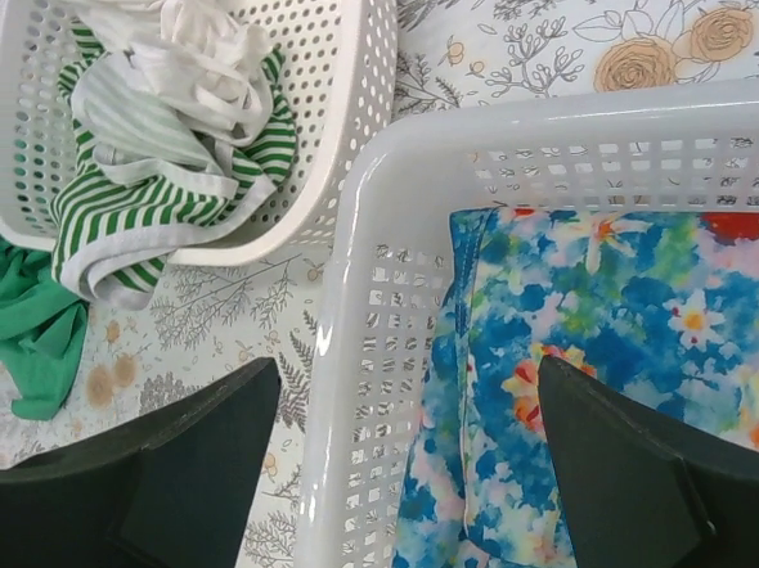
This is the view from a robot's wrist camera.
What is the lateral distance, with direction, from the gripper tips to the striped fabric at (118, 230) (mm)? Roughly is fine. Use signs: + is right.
-162
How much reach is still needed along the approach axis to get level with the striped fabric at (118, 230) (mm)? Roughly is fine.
128
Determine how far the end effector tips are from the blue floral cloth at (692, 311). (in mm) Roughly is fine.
112
